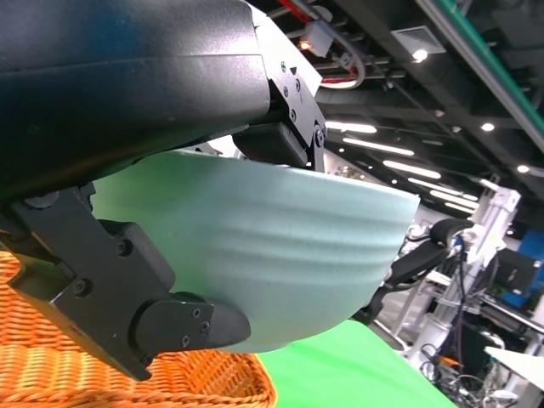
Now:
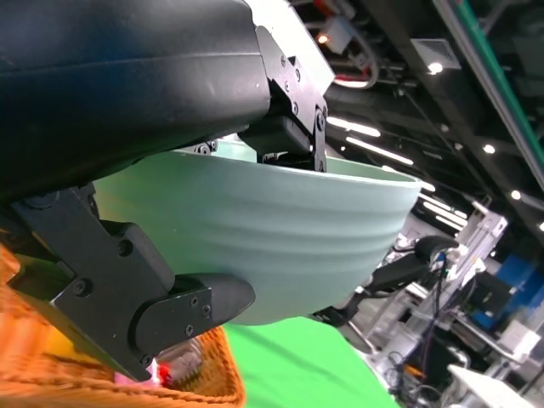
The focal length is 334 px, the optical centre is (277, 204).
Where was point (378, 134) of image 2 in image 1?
[374, 130]
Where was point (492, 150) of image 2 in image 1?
[491, 128]
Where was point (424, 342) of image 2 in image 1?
[456, 331]
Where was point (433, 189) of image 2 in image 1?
[438, 176]
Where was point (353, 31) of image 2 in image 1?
[333, 33]
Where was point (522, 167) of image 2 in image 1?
[524, 139]
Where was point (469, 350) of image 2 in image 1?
[503, 332]
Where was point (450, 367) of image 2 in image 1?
[488, 351]
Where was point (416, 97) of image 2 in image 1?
[406, 87]
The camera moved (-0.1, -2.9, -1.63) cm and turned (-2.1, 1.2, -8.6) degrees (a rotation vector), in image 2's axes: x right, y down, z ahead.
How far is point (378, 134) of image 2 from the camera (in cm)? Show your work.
Same point in image 1: (374, 130)
Lens distortion: small
Without the rotation = (374, 130) rotated by (2.1, -1.2, 8.6) degrees = (378, 133)
Disparity in y = 133 - 134 = -1 px, too small to triangulate
Depth by eye: about 601.5 cm
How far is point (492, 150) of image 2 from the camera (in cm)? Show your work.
Same point in image 1: (491, 128)
Lens distortion: small
Without the rotation = (491, 128) rotated by (2.1, -1.2, 8.6) degrees = (493, 148)
Disparity in y = 148 - 150 = -2 px, too small to triangulate
Depth by eye: about 485.8 cm
